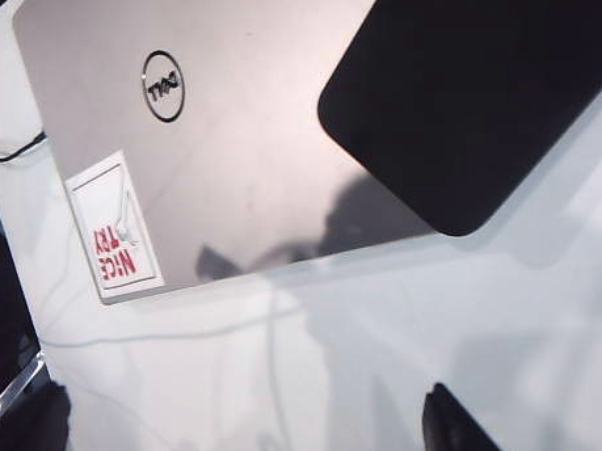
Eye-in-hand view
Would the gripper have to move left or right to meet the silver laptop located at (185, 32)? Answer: Left for the silver laptop located at (185, 32).
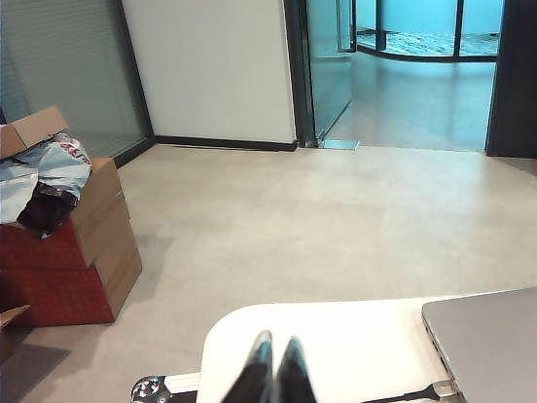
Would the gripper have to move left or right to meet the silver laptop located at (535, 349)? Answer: Right for the silver laptop located at (535, 349).
